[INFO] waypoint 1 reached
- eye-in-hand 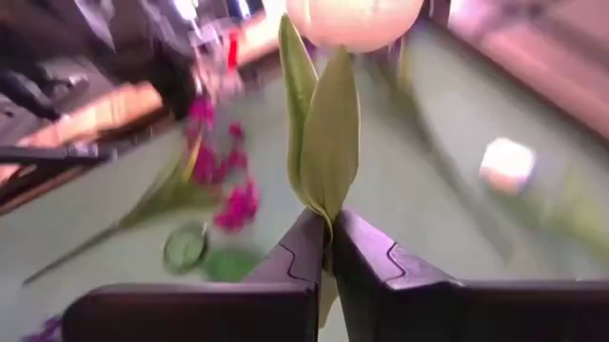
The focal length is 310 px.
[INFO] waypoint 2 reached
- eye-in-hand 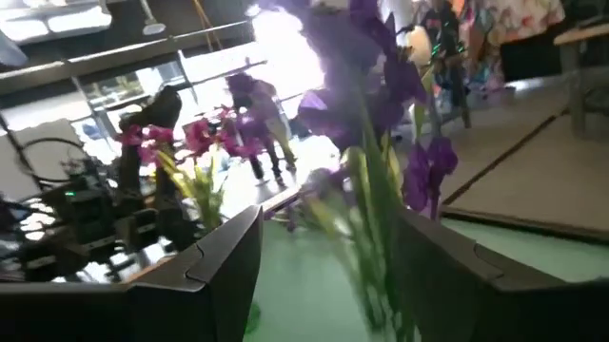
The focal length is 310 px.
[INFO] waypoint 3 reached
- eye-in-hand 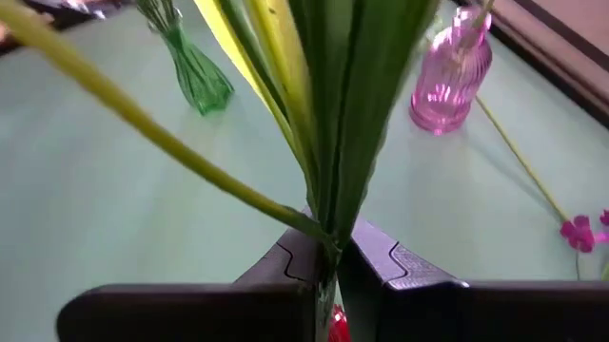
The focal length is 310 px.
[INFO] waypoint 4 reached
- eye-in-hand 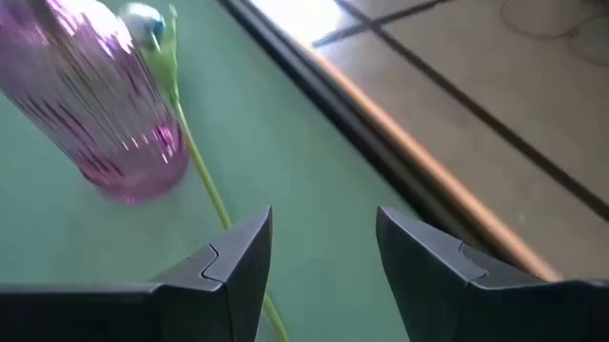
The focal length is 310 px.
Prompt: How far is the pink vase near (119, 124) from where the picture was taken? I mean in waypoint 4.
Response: 15.3 cm or so.

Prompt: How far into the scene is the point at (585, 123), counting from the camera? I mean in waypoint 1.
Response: It's 33.1 cm away.

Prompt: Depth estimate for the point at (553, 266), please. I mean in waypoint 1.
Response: About 27.2 cm.

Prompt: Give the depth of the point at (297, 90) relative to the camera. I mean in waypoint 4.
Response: 25.6 cm or so.

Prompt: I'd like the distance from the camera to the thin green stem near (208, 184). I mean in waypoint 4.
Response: 20.5 cm from the camera.

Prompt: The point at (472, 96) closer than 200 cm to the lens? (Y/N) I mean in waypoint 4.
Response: Y

